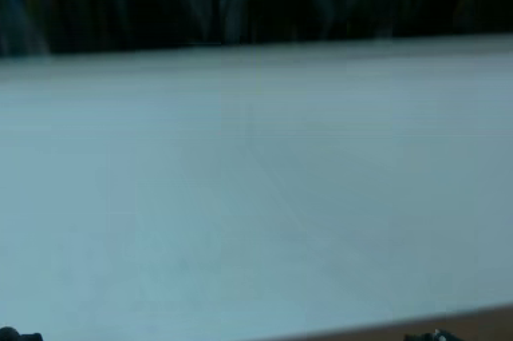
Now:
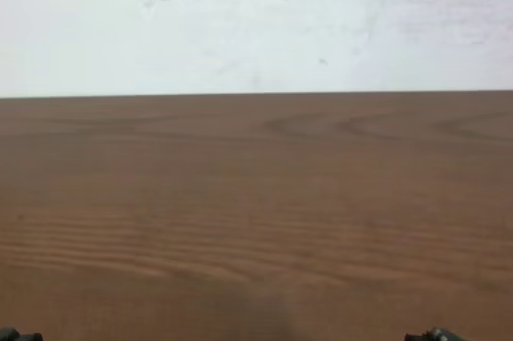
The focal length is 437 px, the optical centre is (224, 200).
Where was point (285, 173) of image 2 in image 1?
out of view
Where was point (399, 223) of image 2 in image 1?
out of view
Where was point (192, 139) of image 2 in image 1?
out of view
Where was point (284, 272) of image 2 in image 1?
out of view
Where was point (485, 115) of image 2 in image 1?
out of view
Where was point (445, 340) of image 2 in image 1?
on the gripper
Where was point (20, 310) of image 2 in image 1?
out of view
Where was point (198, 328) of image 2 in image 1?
out of view
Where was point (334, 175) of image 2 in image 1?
out of view
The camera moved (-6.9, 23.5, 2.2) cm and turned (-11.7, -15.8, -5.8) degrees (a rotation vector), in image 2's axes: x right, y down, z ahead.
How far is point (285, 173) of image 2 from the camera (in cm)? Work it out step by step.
In image 1: out of view, so can't triangulate
Estimated depth ≈ 44.0 cm
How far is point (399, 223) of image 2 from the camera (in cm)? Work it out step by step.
In image 1: out of view, so can't triangulate
Estimated depth ≈ 36.4 cm
